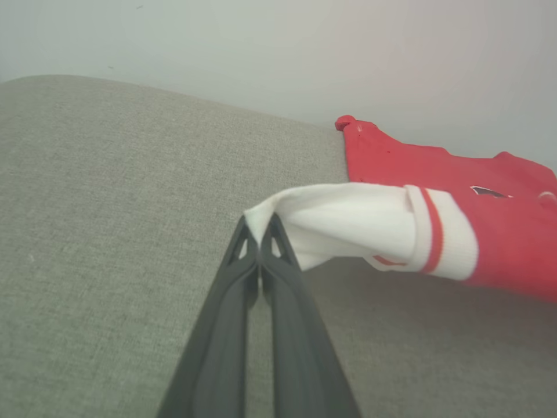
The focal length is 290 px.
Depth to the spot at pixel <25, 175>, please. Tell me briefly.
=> That's 199 mm.
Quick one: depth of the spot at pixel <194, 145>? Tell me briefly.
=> 264 mm.
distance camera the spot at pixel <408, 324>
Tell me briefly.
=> I'd say 179 mm.
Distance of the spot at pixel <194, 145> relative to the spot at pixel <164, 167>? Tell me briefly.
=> Roughly 44 mm in a straight line.
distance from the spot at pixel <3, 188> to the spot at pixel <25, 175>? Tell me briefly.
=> Best guess: 18 mm.
